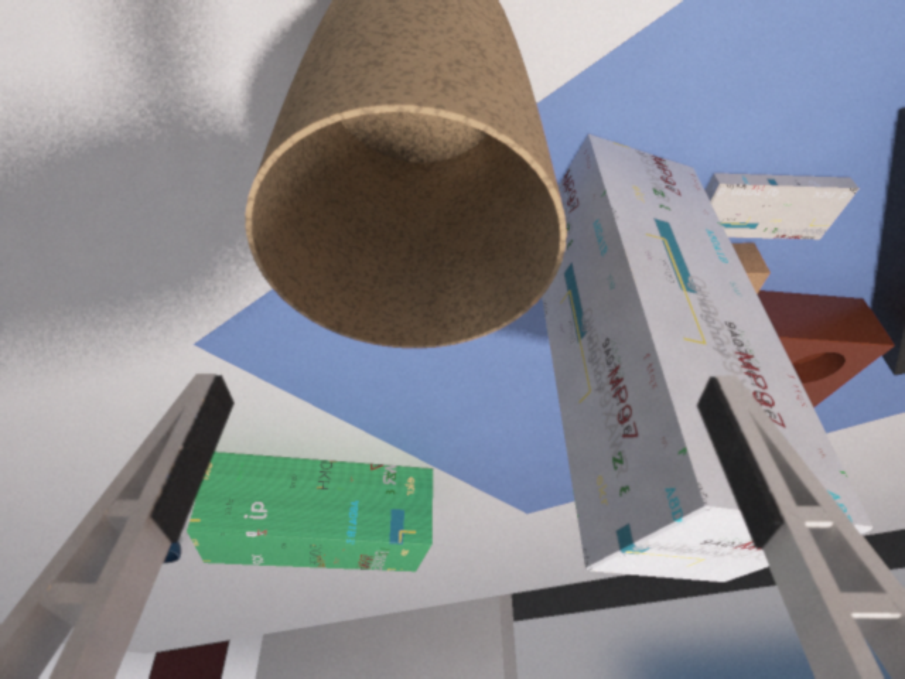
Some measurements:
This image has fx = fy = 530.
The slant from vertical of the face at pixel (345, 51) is 1°.
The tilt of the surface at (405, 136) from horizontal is 0°.
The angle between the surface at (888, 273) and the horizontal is 90°.
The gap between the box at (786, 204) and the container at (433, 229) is 0.11 metres.
